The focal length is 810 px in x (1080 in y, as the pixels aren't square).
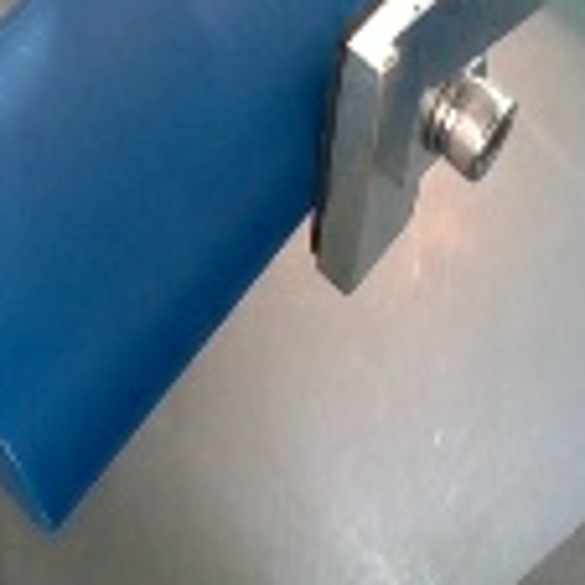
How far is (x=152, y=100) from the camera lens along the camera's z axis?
0.106m

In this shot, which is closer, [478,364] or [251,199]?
[251,199]

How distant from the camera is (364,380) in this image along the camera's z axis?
28.8 cm

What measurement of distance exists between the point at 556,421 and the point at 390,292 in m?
0.065

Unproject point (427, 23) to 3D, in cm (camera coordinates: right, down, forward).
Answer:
(1.6, -2.5, 10.1)

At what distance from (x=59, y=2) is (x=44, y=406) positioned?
0.044 metres

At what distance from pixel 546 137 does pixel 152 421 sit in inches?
7.29

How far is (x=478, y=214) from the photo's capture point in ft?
1.063

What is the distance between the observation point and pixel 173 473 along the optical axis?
10.55 inches

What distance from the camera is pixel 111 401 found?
4.14 inches

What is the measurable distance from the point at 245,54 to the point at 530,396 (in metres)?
0.204

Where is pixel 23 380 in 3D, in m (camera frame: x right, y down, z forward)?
(-0.033, 0.008, 0.096)

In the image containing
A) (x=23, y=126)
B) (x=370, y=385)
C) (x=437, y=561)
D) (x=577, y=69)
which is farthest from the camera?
(x=577, y=69)

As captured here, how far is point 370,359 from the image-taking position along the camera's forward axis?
11.50 inches

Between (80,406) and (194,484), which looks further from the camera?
(194,484)

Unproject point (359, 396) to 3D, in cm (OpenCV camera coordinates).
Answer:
(2.3, 2.7, 28.6)

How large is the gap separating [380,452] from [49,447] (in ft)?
0.617

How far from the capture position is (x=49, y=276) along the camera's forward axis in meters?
0.098

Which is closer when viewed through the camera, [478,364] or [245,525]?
[245,525]

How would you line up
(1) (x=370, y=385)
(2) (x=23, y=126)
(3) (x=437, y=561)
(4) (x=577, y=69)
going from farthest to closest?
(4) (x=577, y=69) > (1) (x=370, y=385) > (3) (x=437, y=561) > (2) (x=23, y=126)

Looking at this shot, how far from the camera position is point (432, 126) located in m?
0.111

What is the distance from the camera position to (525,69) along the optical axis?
1.182 ft

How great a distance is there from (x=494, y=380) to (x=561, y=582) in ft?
0.203
